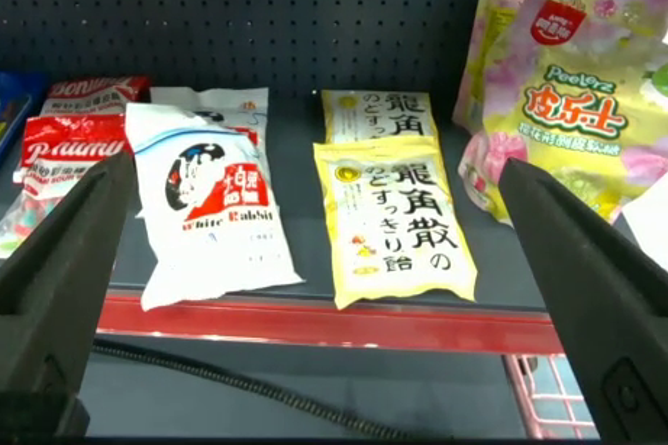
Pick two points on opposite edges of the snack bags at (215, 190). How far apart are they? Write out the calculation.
Actual size ≈ 10.2 cm
Edges: (141, 203), (268, 182)
Size in the image = √((268 − 141)² + (203 − 182)²) = 129 px
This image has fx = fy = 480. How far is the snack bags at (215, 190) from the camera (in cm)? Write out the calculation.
Depth = focal length × actual size ÷ size in the image = 480 × 10.2 ÷ 129 = 38.0 cm
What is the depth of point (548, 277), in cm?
10.7
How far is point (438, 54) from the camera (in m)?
0.462
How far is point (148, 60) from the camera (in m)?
0.484
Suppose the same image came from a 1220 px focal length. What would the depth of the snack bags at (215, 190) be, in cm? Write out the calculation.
Depth = focal length × actual size ÷ size in the image = 1220 × 10.2 ÷ 129 = 96.5 cm
